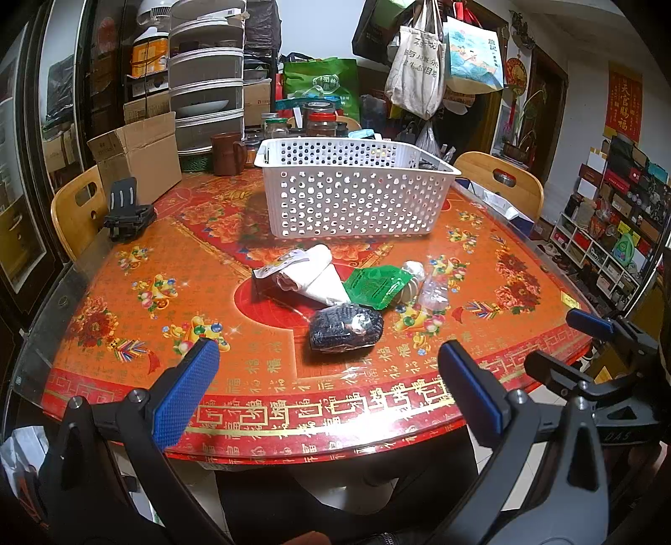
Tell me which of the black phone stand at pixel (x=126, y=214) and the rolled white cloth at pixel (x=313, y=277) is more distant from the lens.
the black phone stand
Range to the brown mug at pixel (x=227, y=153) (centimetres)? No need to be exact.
59 cm
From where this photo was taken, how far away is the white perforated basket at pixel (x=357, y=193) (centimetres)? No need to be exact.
33 cm
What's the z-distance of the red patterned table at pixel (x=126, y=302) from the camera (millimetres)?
263 mm
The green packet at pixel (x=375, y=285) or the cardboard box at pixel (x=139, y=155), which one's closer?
the green packet
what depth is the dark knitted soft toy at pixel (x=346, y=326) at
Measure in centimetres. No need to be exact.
22 cm
